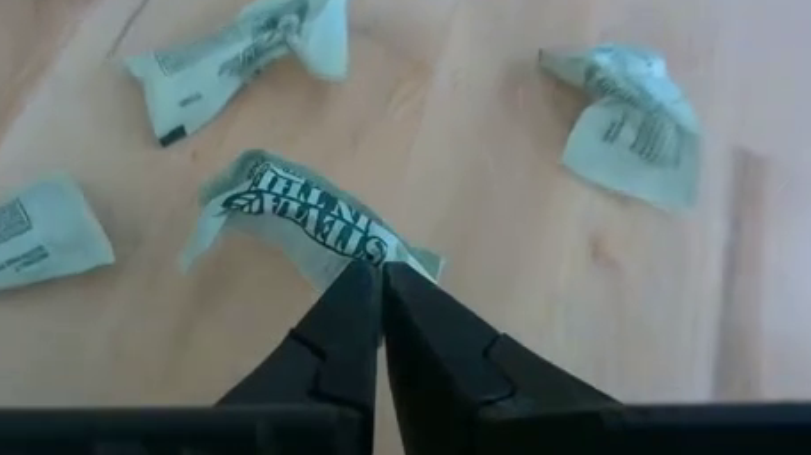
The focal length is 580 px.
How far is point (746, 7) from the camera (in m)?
0.183
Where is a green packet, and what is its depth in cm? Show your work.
Pixel: (265, 198)
Opposite edges: (309, 278), (323, 178)
Apparent span = sqrt((323 - 309)**2 + (278 - 178)**2) = 101 px
True span ~ 2.2 cm
Depth = focal length * true span / apparent span = 580 * 2.2 / 101 = 12.6 cm
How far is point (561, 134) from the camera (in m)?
0.155
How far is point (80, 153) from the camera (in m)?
0.133
